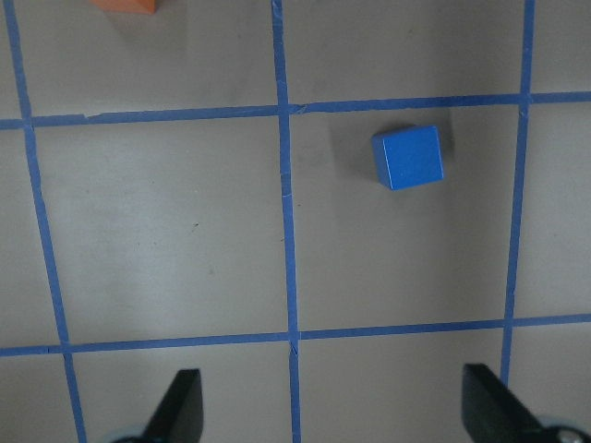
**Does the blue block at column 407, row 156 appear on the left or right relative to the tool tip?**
Confirmed: right.

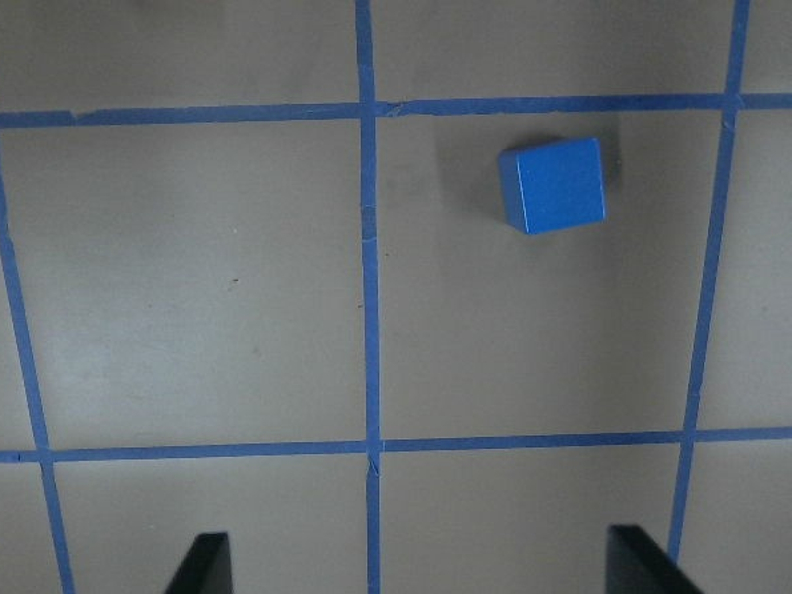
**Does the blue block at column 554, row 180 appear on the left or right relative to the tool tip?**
Confirmed: right.

